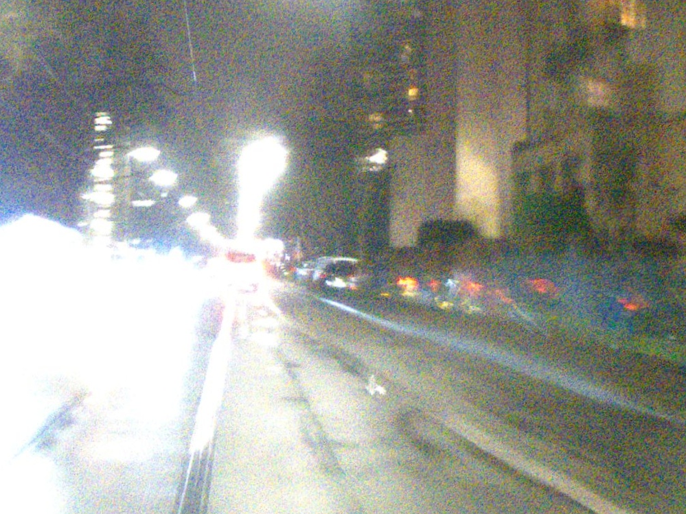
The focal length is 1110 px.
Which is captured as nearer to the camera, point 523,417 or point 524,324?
point 523,417

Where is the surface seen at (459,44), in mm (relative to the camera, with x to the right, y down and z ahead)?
(6433, -11295, 62590)

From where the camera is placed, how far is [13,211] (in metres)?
49.9

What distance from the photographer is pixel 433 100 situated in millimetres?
76517

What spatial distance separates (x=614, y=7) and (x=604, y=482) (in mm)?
30400

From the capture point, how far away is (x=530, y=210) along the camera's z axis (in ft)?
95.8

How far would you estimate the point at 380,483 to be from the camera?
7.63 metres

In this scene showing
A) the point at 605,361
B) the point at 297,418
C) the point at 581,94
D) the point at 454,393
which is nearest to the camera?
the point at 297,418

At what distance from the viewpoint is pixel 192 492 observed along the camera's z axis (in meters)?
7.21

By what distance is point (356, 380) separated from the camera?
1403 centimetres

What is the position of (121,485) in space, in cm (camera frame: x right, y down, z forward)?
(-146, 144, 723)

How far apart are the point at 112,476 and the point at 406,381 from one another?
7092 millimetres

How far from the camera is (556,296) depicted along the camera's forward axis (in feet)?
75.6

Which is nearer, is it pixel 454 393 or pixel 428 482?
pixel 428 482

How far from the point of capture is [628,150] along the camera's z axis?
3258 centimetres

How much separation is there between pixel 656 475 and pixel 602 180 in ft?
83.6

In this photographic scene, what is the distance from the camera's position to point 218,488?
23.4 ft

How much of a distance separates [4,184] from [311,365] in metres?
36.3

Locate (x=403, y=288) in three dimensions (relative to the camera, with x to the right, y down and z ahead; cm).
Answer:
(229, 116, 4287)

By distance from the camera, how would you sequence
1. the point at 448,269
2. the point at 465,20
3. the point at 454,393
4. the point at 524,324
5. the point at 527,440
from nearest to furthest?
1. the point at 527,440
2. the point at 454,393
3. the point at 524,324
4. the point at 448,269
5. the point at 465,20

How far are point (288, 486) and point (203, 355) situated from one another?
31.3 ft

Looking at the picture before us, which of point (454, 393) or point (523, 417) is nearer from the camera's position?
point (523, 417)

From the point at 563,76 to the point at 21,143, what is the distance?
24.1m
